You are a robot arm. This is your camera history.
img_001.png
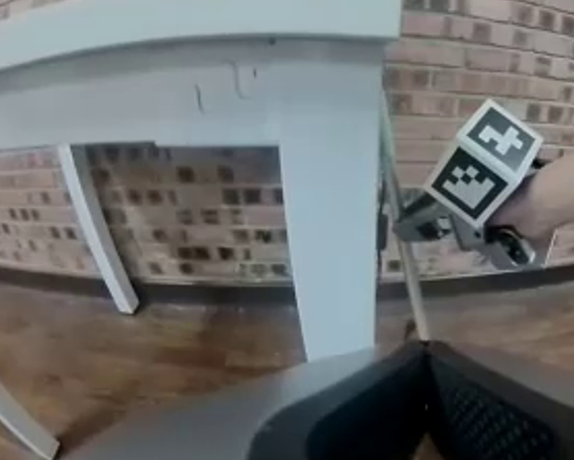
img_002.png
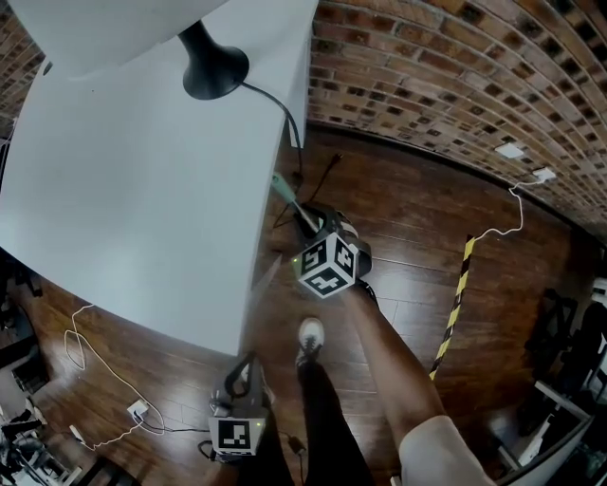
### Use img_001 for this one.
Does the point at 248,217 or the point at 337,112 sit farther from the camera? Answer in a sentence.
Of the point at 248,217 and the point at 337,112, the one with the larger depth is the point at 248,217.

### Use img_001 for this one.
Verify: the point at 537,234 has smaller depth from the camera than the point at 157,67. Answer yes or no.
no

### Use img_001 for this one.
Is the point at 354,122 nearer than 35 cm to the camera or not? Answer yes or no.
yes

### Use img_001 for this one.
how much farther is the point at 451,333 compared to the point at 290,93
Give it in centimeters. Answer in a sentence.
The camera's distance to the point at 451,333 is greater than its distance to the point at 290,93 by 65 cm.

